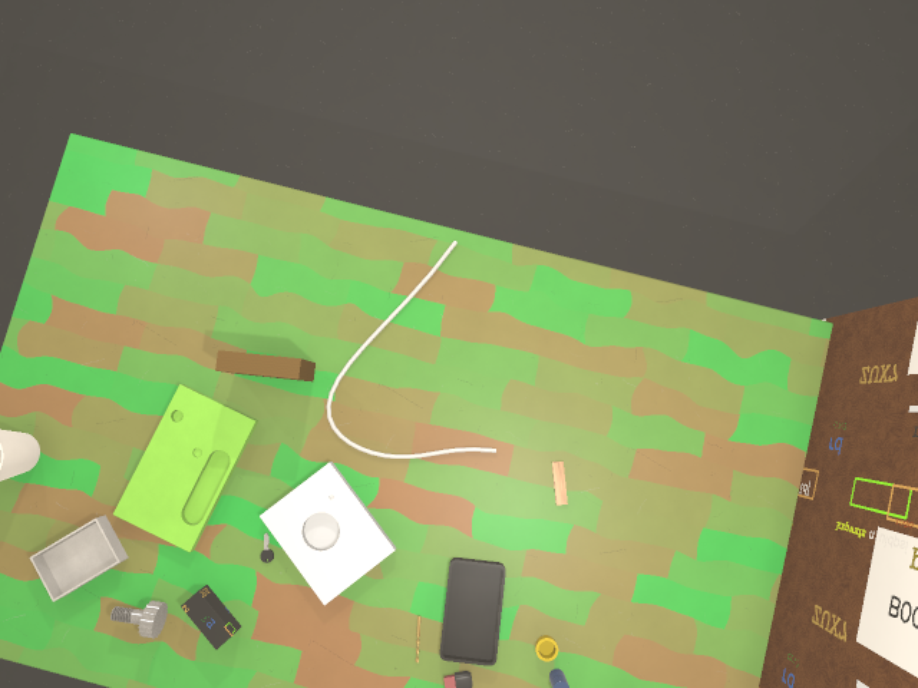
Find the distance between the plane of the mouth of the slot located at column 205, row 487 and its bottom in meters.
about 0.011 m
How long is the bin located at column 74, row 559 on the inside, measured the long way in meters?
about 0.103 m
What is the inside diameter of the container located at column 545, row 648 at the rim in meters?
about 0.024 m
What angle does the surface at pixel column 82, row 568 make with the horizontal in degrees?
about 0 deg
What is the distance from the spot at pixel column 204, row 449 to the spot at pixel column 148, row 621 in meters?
about 0.244 m
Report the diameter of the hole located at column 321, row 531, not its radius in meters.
about 0.055 m
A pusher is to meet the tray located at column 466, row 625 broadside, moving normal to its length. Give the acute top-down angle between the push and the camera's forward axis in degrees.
about 84 deg
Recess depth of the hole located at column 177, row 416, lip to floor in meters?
about 0.009 m
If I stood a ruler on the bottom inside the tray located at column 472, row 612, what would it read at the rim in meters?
about 0.012 m
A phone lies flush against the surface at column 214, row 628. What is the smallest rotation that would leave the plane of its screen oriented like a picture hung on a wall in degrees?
about 90 deg
